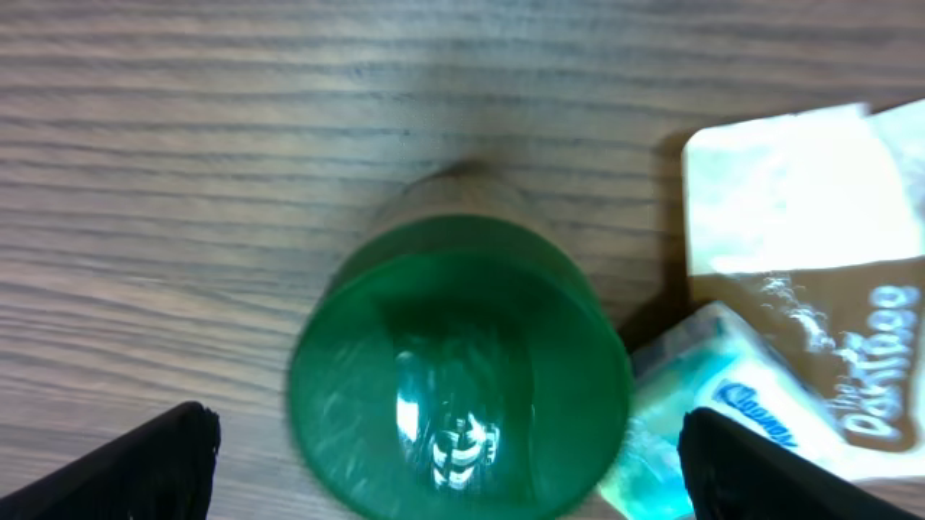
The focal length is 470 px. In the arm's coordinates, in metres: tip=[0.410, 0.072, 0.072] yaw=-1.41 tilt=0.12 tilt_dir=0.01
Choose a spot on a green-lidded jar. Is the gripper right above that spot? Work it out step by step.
Green-lidded jar: pixel (460, 382)
Where the gripper would land: (457, 429)
Gap right in the picture ≈ 0.000 m
Gap up in the picture ≈ 0.014 m
Picture right, in the arm's axes = (cos(yaw), sin(yaw)) = (cos(-1.41), sin(-1.41)) = (0.160, -0.987)
Picture up, in the arm's axes = (-sin(yaw), cos(yaw)) = (0.987, 0.160)
Move = gap right * picture right + gap up * picture up = 0.000 * (0.160, -0.987) + 0.014 * (0.987, 0.160) = (0.014, 0.002) m
New position = tip + move = (0.410, 0.072) + (0.014, 0.002) = (0.424, 0.074) m
Length of the move = sqrt(0.014^2 + 0.002^2) = 0.014 m
Lined up (within 0.02 m)? 0.014 < 0.02, so yes
